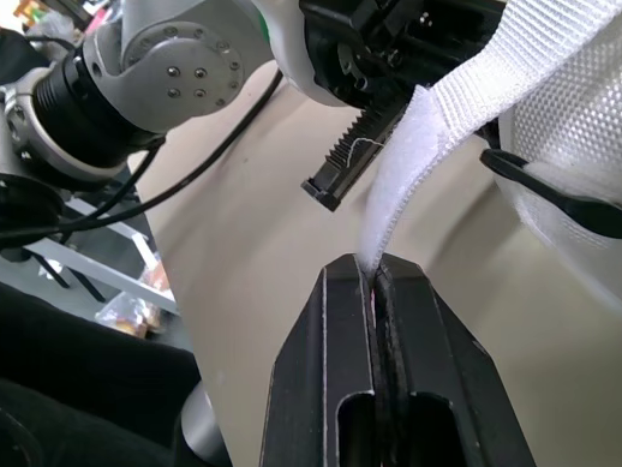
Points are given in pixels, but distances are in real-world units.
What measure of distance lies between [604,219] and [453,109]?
0.106 ft

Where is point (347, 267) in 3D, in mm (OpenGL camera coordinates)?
(7, -6, -86)

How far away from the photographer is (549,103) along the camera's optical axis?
0.285 feet

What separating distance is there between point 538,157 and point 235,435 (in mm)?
149

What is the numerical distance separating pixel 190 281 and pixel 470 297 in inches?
6.33

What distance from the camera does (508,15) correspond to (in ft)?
0.26

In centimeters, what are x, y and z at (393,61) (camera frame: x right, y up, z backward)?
(2.4, 5.1, -13.8)

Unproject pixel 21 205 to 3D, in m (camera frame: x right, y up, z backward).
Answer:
(-0.146, 0.014, -0.242)

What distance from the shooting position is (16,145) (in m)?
0.24

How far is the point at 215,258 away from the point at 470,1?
17.4 centimetres

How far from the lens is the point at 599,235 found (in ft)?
0.29

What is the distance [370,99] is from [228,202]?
130 mm

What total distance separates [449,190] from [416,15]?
2.37 inches

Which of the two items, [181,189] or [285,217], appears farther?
[181,189]

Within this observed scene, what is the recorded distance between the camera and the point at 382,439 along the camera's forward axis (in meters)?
0.06

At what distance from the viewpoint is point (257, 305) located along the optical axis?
0.21 m

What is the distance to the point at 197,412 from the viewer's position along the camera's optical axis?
319 millimetres

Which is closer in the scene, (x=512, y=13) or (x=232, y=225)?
(x=512, y=13)

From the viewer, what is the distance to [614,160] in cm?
7.6

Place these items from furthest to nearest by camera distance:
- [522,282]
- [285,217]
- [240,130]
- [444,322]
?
[240,130] → [285,217] → [522,282] → [444,322]

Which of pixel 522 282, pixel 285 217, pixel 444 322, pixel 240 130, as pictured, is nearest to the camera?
pixel 444 322

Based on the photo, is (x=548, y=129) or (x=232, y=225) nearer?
(x=548, y=129)

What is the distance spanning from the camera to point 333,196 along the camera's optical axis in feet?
0.54
